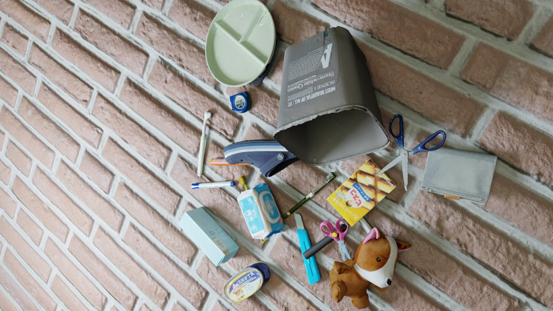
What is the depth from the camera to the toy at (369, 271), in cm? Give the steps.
Opposite edges: (334, 300), (400, 241)
Real span across the line of sight ≈ 19.9 cm
Span in the image = √((400 − 334)² + (300 − 241)²) = 89 px
Focal length ≈ 400 px
Depth = focal length × real span ÷ span in the image = 400 × 19.9 ÷ 89 = 89.4 cm
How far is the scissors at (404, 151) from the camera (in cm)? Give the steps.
Opposite edges: (399, 114), (376, 175)
Real span across the line of sight ≈ 14.1 cm
Span in the image = √((399 − 376)² + (175 − 114)²) = 65 px
Depth = focal length × real span ÷ span in the image = 400 × 14.1 ÷ 65 = 86.8 cm
